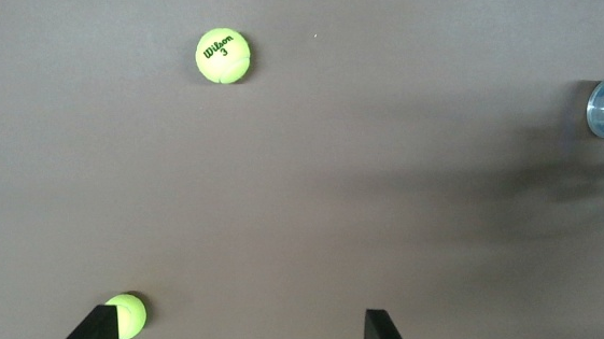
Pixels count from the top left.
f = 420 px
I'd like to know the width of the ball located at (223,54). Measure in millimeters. 66
